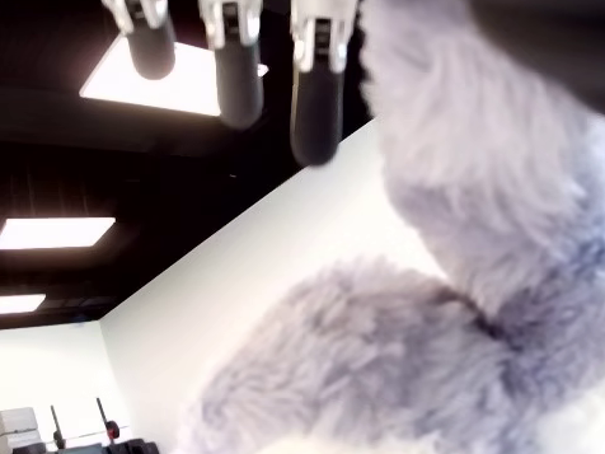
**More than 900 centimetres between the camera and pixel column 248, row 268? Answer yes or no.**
No.

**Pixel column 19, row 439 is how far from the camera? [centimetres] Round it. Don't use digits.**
Four hundred twenty-one centimetres.

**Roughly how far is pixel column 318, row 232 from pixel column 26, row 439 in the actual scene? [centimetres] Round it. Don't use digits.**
Three hundred fifty-five centimetres.

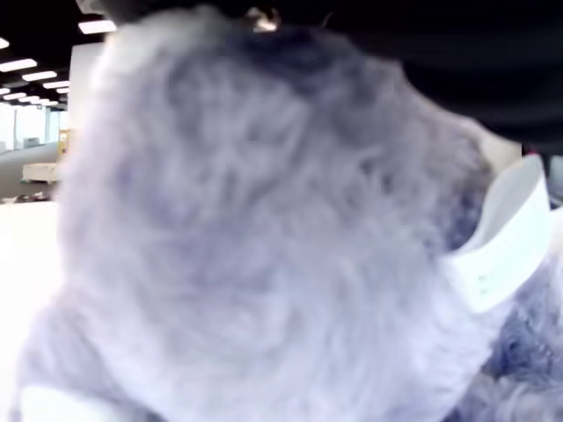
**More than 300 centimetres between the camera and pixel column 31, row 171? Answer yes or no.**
Yes.

